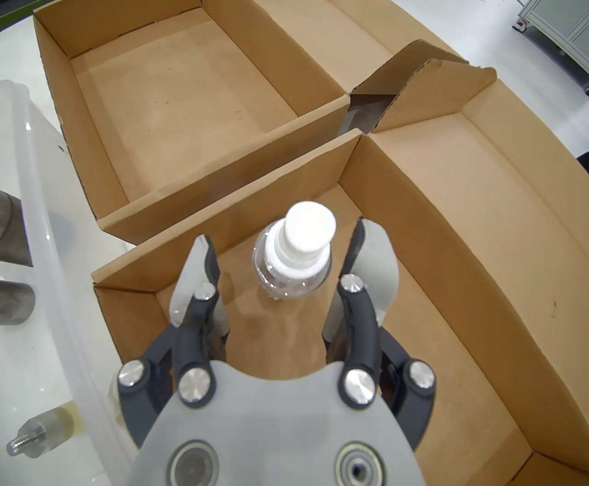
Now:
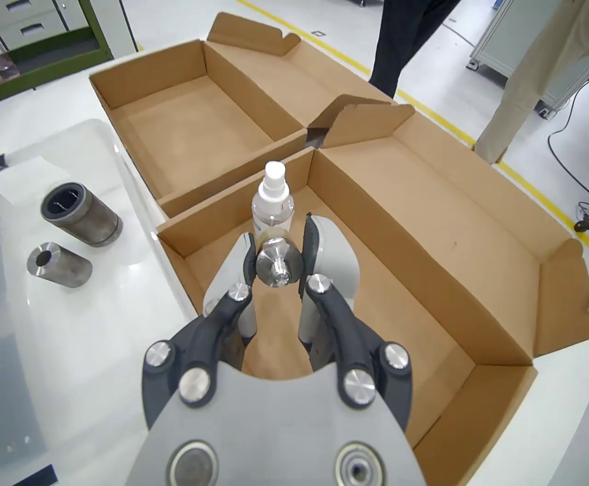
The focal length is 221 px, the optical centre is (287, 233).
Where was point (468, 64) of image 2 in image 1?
[515, 24]
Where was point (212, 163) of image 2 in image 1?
[201, 141]
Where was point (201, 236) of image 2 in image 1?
[177, 267]
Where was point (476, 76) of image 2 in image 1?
[523, 39]
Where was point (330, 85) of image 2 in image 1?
[373, 29]
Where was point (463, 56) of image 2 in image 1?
[510, 14]
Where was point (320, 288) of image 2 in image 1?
moved
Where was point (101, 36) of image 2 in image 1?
out of view
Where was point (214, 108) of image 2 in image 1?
[207, 56]
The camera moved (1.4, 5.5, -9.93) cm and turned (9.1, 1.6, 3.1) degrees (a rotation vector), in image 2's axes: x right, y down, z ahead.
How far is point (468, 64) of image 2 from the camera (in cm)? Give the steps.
Same point in image 1: (515, 24)
Lens distortion: too large to triangulate
Estimated depth ≈ 170.5 cm
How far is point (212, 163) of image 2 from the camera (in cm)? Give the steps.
Same point in image 1: (201, 141)
Lens distortion: small
Without the rotation = (201, 141) rotated by (-9.1, -1.6, -3.1) degrees = (195, 184)
Parallax in y = 184 - 163 = 21 px
Pixels from centre = 184 - 233 = -49 px
Depth = (focal length · move down - pixels from centre · move ahead) / parallax = (221 · 5.5 - (-49) · (-9.93)) / 21 = (1215.5 - 486.57) / 21 = 728.93 / 21 = 34.7 cm
